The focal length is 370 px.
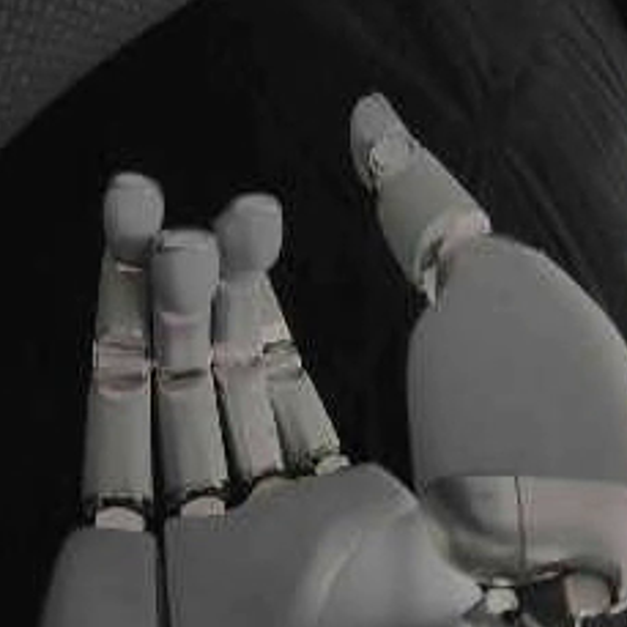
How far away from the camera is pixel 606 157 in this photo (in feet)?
3.50

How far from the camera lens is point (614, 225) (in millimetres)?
1021

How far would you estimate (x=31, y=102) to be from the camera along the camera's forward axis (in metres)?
0.16

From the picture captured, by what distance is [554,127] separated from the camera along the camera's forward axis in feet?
3.03

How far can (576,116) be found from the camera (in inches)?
39.34

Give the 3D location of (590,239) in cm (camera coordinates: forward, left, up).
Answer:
(92.6, -84.8, 16.3)

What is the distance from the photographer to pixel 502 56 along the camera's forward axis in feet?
2.83

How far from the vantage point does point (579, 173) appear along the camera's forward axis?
3.112 feet

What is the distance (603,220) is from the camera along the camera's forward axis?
3.226 feet

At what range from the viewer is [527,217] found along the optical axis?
799 mm
